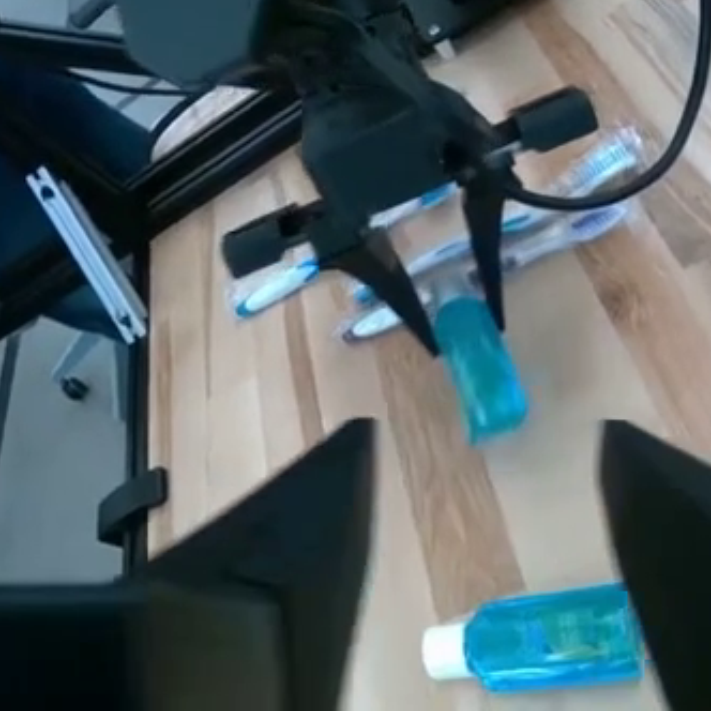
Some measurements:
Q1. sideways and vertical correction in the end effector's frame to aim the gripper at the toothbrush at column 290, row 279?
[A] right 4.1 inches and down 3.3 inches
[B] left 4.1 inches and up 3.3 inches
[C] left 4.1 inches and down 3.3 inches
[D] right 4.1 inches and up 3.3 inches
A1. [C] left 4.1 inches and down 3.3 inches

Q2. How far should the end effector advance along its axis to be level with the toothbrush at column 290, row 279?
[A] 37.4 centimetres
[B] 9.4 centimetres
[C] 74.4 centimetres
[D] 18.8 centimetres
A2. [A] 37.4 centimetres

